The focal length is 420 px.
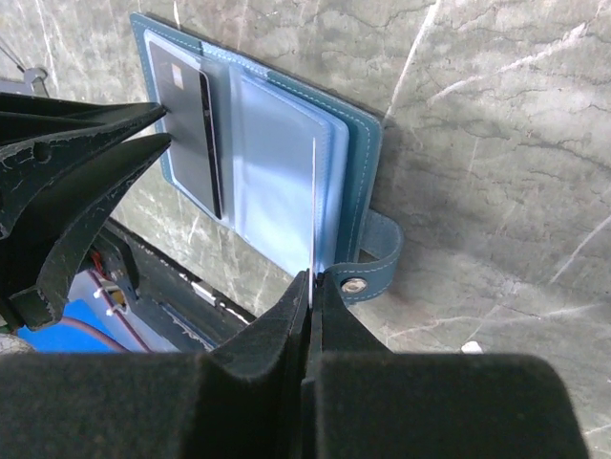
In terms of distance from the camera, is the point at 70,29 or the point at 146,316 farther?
the point at 146,316

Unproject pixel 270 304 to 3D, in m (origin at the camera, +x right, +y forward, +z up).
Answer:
(-0.022, 0.268, -0.048)

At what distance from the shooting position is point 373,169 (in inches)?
5.97

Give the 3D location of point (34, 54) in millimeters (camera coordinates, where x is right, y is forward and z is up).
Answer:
(-224, 354, 144)

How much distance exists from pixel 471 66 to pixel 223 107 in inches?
4.31

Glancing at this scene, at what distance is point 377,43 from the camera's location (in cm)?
13.7

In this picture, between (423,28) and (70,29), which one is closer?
(423,28)

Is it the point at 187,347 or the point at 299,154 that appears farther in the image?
the point at 187,347

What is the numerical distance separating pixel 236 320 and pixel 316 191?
0.593ft

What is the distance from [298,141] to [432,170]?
0.170 ft

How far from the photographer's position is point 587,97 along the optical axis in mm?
102

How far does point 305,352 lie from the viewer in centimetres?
8.2

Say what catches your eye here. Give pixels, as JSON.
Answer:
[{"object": "clear sleeve page", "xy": [314, 190]}]

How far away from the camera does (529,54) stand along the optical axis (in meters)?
0.107

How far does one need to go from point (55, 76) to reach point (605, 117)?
1.255ft

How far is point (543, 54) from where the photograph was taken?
105mm

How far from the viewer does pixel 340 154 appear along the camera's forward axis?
149 millimetres

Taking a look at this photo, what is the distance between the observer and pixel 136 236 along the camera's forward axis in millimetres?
389
